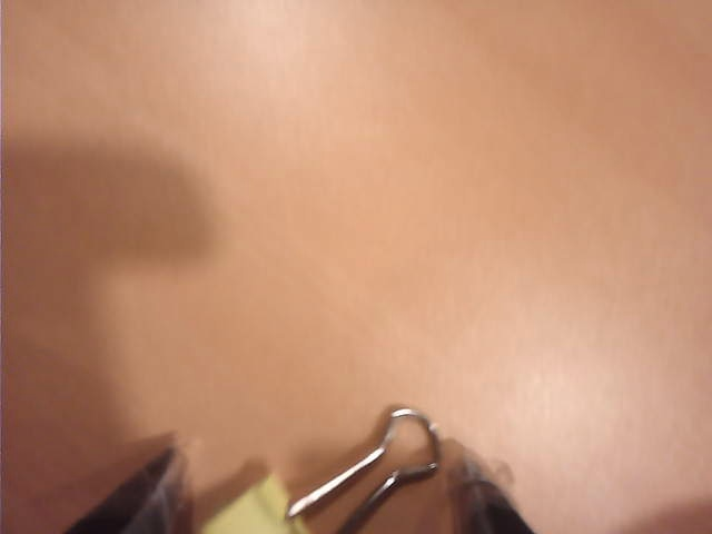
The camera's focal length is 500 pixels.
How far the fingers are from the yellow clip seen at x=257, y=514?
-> 16 mm.
